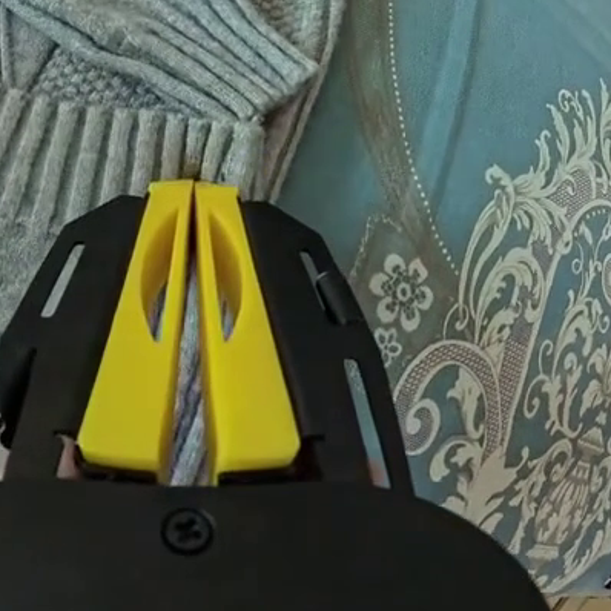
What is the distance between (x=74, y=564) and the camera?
4.4 cm

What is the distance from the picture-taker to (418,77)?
22.3 centimetres

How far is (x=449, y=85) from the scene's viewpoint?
0.23 meters

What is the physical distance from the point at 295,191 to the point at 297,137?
0.085 feet

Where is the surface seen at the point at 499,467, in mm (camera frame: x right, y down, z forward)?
(125, 105, 261)

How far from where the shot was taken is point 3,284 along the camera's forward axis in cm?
14.8

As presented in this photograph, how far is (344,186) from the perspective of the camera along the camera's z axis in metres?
0.21

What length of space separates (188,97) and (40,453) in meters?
0.15

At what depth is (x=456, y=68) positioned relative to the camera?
0.23 m

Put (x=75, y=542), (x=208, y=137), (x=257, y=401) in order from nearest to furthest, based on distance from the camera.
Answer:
(x=75, y=542) → (x=257, y=401) → (x=208, y=137)

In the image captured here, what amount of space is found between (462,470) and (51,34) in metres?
0.32

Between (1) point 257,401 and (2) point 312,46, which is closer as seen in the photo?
(1) point 257,401

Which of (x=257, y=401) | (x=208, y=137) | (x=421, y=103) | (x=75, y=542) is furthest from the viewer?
(x=421, y=103)

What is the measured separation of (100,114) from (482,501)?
30.8 cm

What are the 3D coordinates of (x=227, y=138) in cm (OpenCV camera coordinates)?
(-3.1, -6.8, 16.6)

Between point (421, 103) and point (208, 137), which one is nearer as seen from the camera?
point (208, 137)

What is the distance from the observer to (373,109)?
0.706 feet

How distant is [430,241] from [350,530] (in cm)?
19.6

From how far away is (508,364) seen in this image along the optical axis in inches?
10.16

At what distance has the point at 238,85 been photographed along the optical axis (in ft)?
0.53

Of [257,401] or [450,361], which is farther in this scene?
[450,361]

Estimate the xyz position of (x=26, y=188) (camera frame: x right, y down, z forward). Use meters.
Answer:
(-0.115, -0.045, 0.147)

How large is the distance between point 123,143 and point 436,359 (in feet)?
0.64
